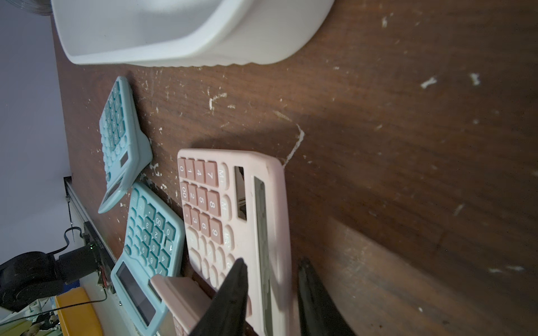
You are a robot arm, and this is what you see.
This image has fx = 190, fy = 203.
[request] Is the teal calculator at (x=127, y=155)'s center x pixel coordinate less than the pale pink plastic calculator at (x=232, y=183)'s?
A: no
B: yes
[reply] B
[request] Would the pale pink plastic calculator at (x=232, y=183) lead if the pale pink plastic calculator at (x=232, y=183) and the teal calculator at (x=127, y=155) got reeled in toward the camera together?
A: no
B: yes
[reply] B
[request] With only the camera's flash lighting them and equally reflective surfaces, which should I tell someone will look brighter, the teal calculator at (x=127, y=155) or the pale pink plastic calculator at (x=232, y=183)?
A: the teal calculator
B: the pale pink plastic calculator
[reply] B
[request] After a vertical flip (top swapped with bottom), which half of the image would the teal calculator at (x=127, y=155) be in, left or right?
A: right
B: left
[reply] B
